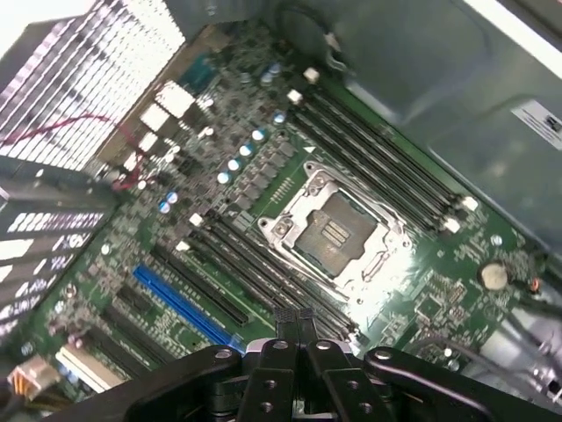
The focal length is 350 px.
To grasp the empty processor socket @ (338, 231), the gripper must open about 87 mm.
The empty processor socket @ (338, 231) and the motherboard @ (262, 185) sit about 67 mm from each other.
